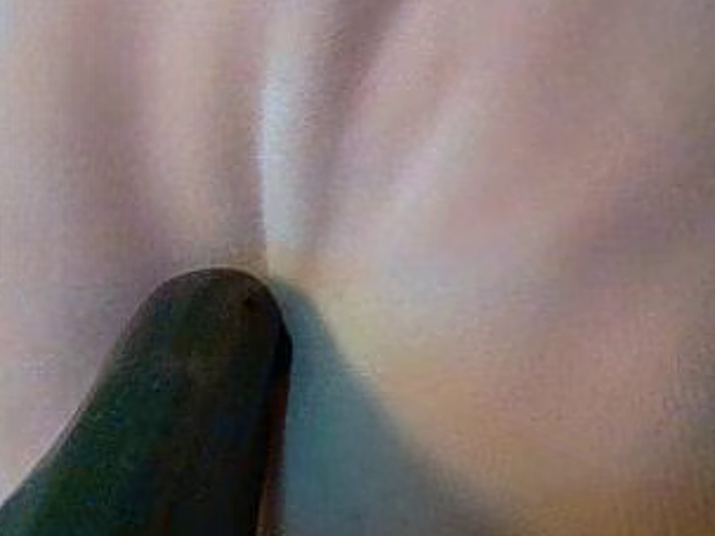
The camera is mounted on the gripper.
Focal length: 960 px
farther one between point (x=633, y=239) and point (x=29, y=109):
point (x=29, y=109)
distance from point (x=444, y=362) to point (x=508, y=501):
13 mm
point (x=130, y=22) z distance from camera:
97 mm
